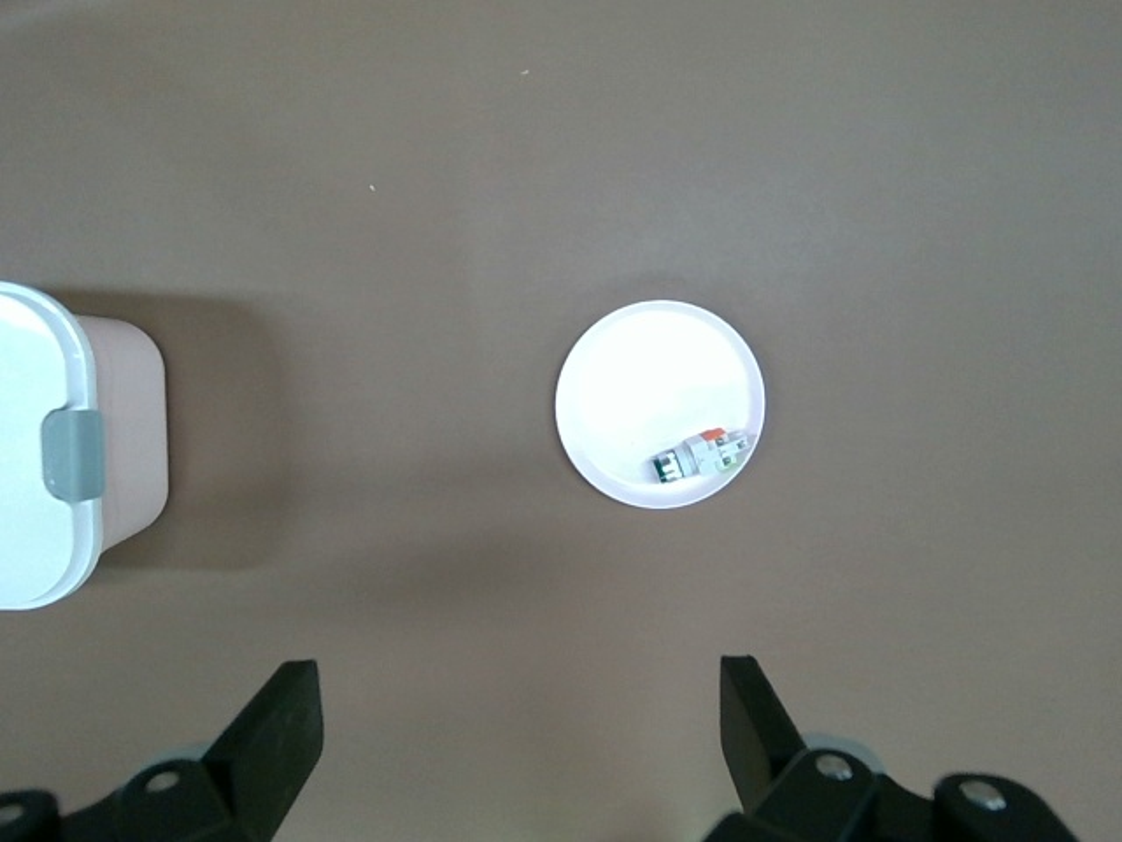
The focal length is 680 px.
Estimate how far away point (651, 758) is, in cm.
65.6
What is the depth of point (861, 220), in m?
0.596
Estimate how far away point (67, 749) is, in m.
0.670
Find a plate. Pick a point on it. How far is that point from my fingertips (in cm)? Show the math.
Where the fingertips would meet: at (520, 670), depth ≈ 16.4 cm
Plate: at (660, 372), depth ≈ 61.1 cm
Ahead = object depth - fingertip depth = 61.1 - 16.4 = 44.7 cm
Right of the fingertips ≈ 9.6 cm
Down from the fingertips ≈ -10.6 cm
Total distance = sqrt(ahead^2 + right^2 + down^2) = sqrt(44.7^2 + 9.6^2 + (-10.6)^2) = 46.9 cm
